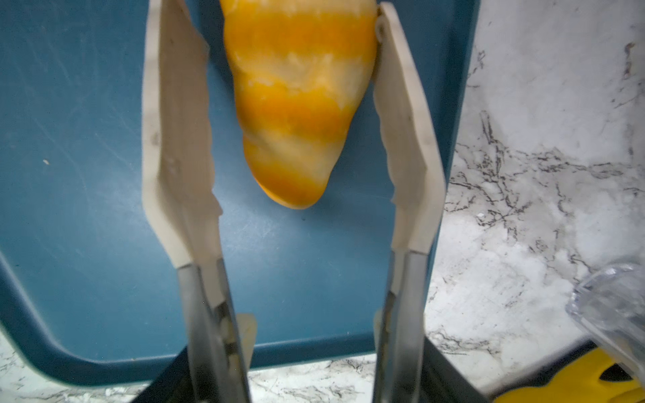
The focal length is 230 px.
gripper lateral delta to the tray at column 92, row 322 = Left: 146 mm
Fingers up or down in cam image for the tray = Down
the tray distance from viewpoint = 152 mm
